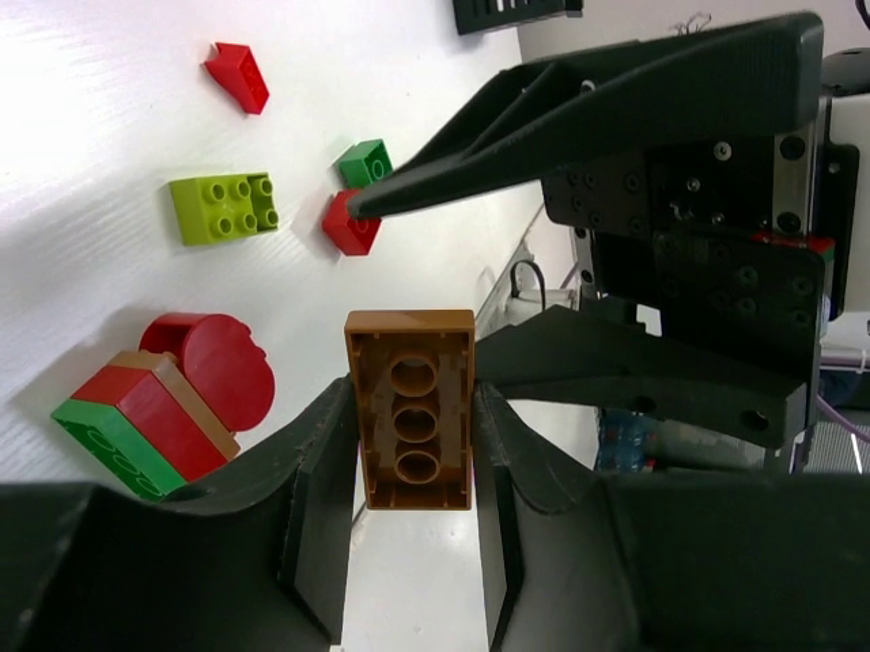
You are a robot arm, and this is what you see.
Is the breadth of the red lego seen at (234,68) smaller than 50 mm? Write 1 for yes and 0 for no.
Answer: 1
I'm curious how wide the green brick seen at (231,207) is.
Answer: The green brick seen at (231,207): about 3.1 cm.
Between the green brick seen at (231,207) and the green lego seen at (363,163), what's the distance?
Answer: Roughly 11.4 cm.
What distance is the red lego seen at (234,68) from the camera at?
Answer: 26.5 cm, roughly.
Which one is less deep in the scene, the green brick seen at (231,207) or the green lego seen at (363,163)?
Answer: The green brick.
